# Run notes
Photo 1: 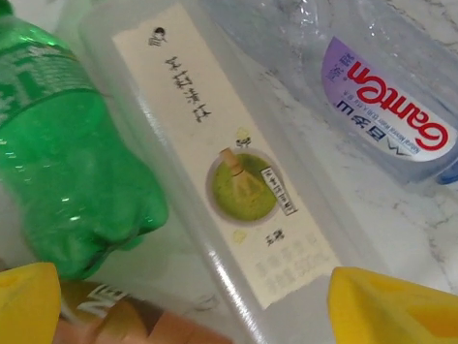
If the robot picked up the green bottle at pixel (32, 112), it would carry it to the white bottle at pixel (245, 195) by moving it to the right in the frame.
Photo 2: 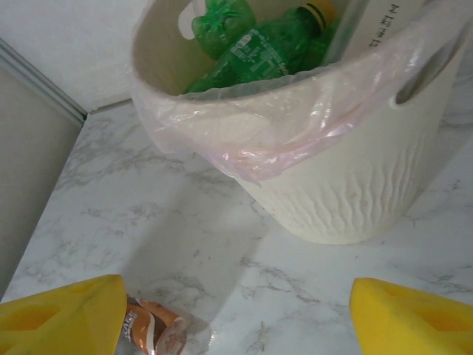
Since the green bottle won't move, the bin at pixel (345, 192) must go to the left in the image to meet it.
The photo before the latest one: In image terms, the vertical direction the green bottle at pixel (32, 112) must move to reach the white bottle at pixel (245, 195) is down.
